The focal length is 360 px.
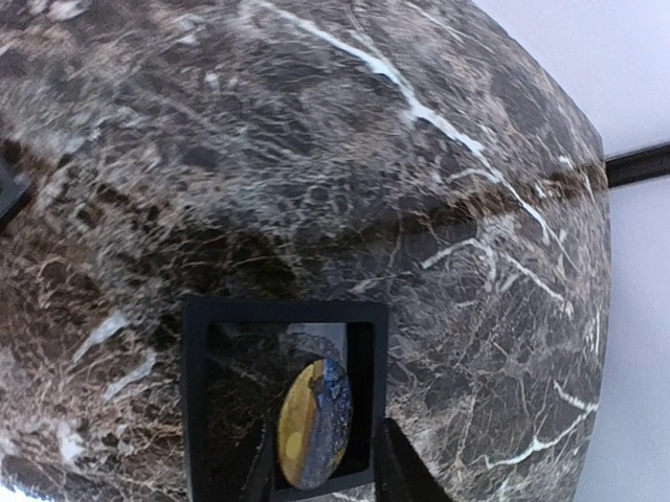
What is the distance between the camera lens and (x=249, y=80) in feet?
0.425

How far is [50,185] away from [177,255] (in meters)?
0.051

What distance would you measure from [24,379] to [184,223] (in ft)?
0.256

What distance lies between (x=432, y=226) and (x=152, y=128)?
0.127 meters

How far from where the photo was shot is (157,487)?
0.097 m

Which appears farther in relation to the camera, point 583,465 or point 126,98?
point 583,465

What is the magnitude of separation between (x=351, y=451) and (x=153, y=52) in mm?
168

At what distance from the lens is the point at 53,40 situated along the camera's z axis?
93mm

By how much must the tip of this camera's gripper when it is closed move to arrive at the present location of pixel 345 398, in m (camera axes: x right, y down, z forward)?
(0.007, -0.002, 0.021)

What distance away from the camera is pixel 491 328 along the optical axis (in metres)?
0.178

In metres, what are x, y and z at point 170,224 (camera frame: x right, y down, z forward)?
(-0.052, -0.009, 0.112)

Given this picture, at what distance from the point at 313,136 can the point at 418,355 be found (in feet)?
0.342

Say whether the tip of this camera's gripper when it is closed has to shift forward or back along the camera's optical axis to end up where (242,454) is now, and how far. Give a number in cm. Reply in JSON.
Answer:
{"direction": "back", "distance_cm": 2.2}

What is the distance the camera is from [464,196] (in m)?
0.177

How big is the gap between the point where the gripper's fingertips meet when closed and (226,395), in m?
0.040

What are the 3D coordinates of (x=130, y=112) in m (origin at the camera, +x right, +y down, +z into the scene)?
(-0.069, -0.049, 0.108)

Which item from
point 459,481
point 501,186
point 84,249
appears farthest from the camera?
point 501,186

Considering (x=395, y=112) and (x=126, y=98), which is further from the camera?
(x=395, y=112)

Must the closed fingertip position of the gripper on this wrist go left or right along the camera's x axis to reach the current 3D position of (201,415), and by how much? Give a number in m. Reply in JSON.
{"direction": "left", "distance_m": 0.036}

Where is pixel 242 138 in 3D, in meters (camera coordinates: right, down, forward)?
(-0.031, -0.042, 0.126)

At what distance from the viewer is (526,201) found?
20.7 cm

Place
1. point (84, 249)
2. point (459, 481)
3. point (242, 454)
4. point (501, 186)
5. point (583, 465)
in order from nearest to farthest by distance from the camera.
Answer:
point (242, 454)
point (84, 249)
point (459, 481)
point (501, 186)
point (583, 465)

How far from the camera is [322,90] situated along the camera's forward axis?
0.145 metres

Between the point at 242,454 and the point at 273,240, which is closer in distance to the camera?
the point at 242,454

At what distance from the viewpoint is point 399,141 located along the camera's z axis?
160mm

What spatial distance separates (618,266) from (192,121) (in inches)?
17.90

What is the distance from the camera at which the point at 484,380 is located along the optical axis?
0.172 meters
